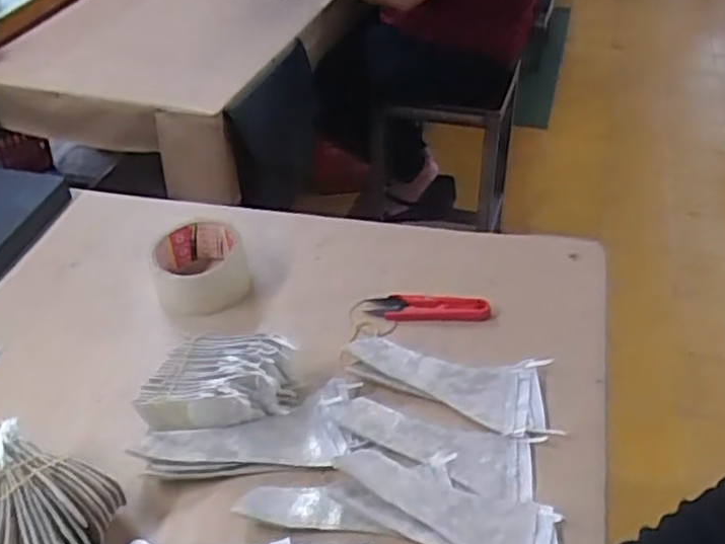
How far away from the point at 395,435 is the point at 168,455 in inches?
6.78

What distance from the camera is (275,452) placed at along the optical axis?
546mm

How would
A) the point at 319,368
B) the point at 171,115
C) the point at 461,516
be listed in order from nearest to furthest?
the point at 461,516
the point at 319,368
the point at 171,115

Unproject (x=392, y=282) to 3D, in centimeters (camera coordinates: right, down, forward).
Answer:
(2.9, 1.0, 69.3)

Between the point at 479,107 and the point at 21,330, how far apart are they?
3.896ft

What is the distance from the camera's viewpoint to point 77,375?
0.641 meters

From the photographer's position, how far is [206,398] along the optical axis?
1.766 feet

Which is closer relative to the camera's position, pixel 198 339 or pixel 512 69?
pixel 198 339

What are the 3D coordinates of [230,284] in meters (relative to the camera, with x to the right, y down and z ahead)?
(-0.122, 0.012, 0.671)

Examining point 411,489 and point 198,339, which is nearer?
point 411,489

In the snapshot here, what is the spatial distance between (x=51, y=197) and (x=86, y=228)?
0.053m

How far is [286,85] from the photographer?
1186mm

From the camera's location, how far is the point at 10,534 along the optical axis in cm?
45.4

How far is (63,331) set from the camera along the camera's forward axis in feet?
2.191

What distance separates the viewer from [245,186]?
50.90 inches

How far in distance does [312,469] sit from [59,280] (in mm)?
349

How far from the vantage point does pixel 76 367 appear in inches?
25.45

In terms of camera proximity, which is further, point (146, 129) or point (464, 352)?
point (146, 129)

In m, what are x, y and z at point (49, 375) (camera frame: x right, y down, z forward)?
(-0.275, 0.091, 0.637)

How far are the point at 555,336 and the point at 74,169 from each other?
1887 mm

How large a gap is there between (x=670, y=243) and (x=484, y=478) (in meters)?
1.655

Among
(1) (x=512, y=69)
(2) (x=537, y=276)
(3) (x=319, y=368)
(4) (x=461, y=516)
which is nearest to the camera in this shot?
(4) (x=461, y=516)

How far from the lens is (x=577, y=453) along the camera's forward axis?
0.537 meters
